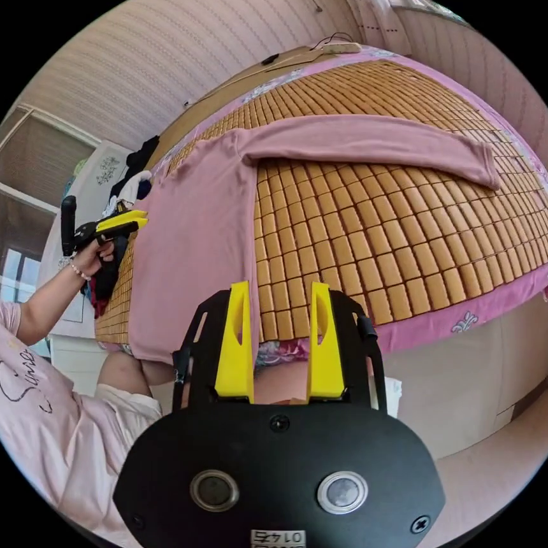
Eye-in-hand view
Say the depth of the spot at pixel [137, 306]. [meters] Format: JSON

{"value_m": 0.416}

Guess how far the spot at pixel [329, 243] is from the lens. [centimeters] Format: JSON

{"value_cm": 22.1}

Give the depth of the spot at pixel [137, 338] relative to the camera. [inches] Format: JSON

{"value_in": 15.5}

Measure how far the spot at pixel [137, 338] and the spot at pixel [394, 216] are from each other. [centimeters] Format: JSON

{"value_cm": 62.1}

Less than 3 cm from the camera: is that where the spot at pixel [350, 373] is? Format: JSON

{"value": false}

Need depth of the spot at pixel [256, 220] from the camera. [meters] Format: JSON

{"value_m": 0.288}

